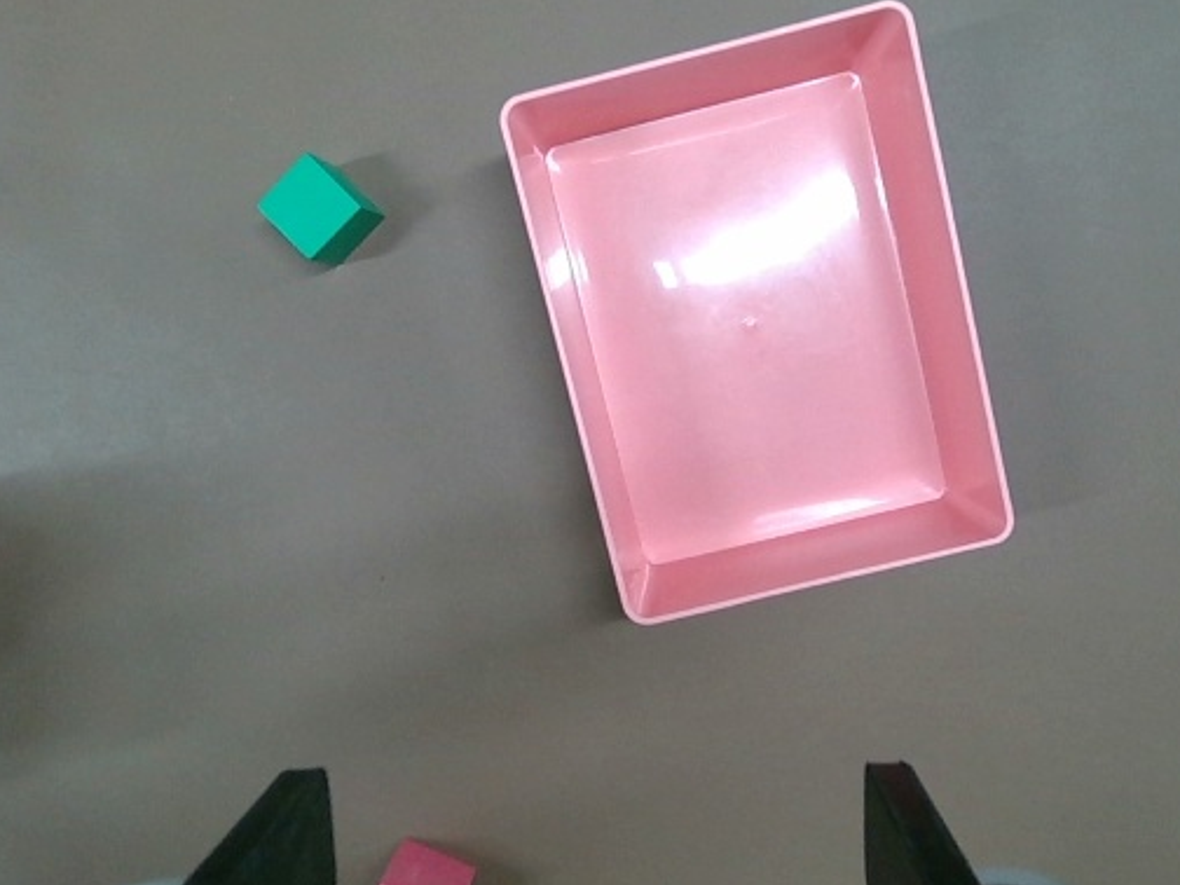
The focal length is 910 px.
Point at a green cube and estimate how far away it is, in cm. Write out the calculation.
Location: (317, 209)
Endpoints: (285, 176), (356, 247)
Span in the image = √((356 − 285)² + (247 − 176)²) = 100 px
Real span ≈ 6.2 cm
Distance from the camera = focal length × real span ÷ span in the image = 910 × 6.2 ÷ 100 = 56.4 cm
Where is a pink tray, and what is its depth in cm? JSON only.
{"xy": [738, 200], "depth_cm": 61.3}
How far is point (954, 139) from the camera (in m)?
0.607
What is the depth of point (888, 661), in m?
0.658
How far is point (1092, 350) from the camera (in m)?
0.624
